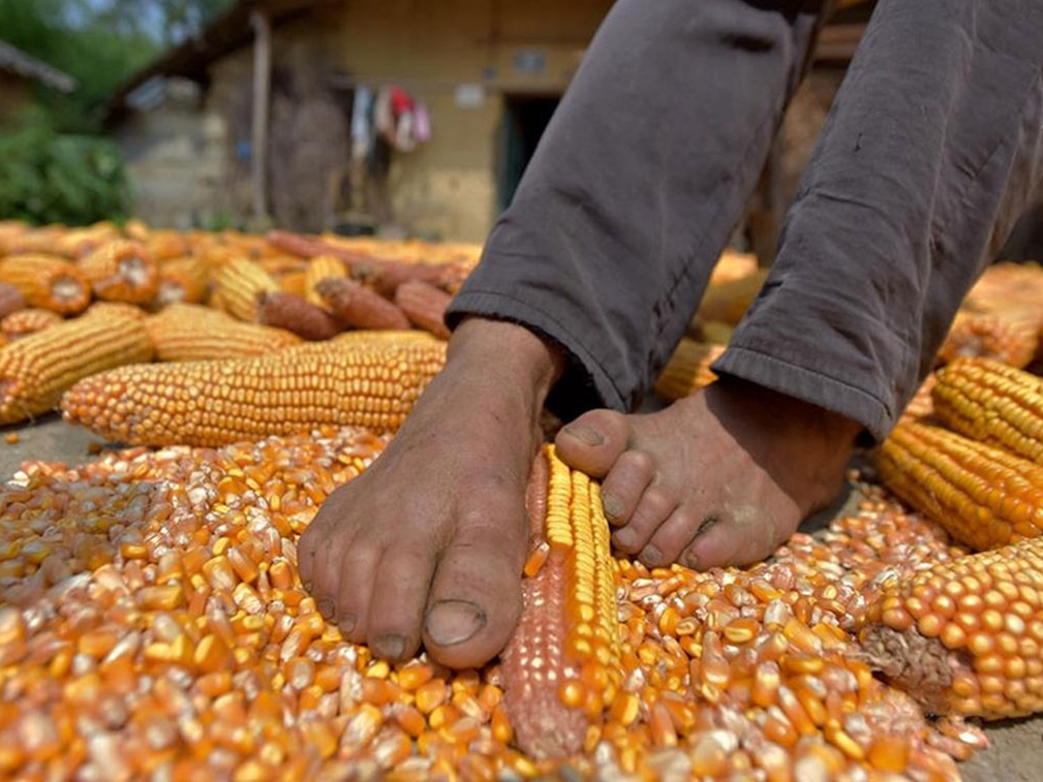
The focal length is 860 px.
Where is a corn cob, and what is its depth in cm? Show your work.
Location: (255, 396)
Endpoints: (66, 414), (441, 366)
Size in the image = √((441 - 66)² + (414 - 366)²) = 378 px
True size ≈ 17.5 cm
Depth = focal length × true size / size in the image = 860 × 17.5 / 378 = 39.8 cm
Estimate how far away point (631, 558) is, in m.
0.311
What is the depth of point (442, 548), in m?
0.266
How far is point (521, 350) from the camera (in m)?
0.336
